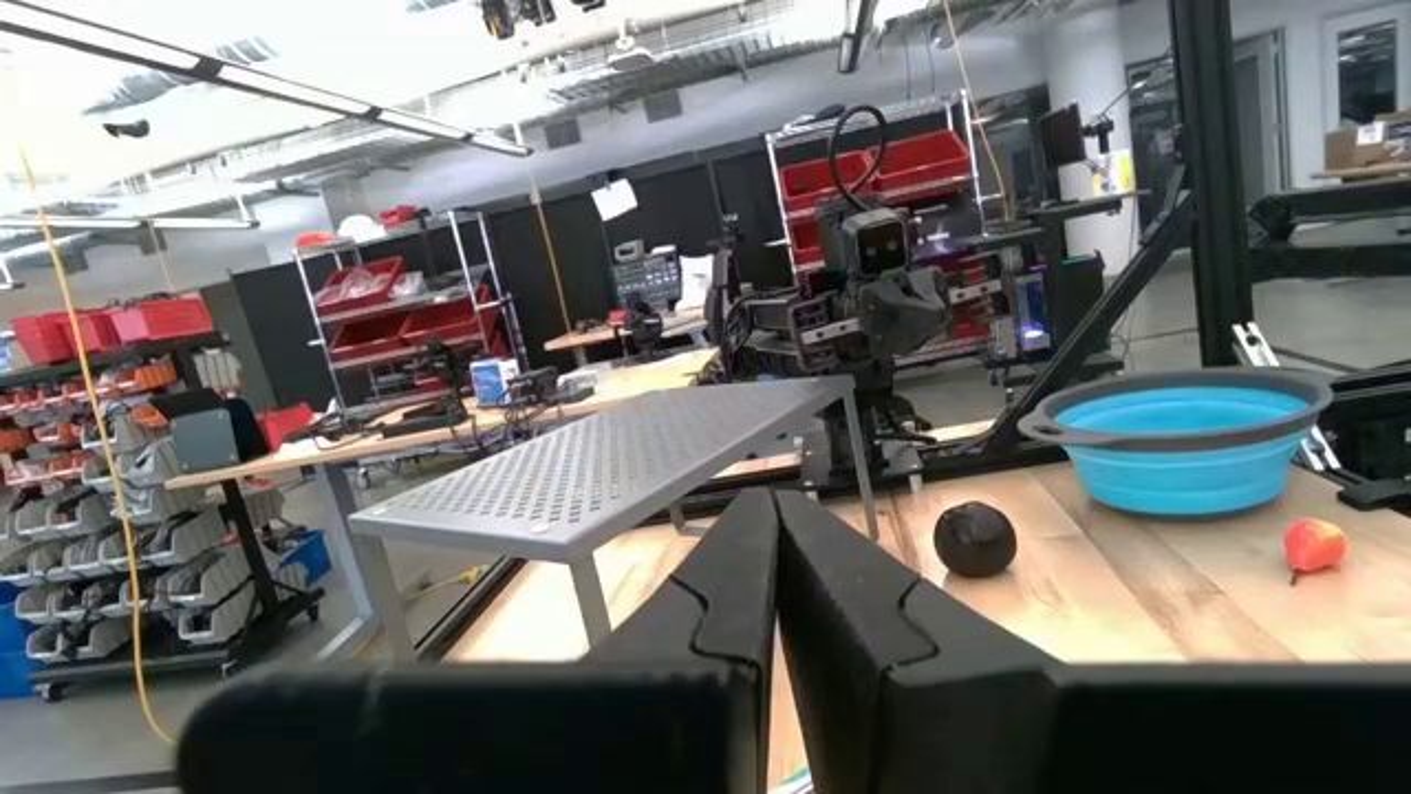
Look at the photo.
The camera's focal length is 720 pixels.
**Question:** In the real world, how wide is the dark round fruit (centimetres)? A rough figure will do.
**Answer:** 6 centimetres

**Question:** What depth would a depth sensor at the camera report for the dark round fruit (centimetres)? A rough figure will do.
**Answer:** 52 centimetres

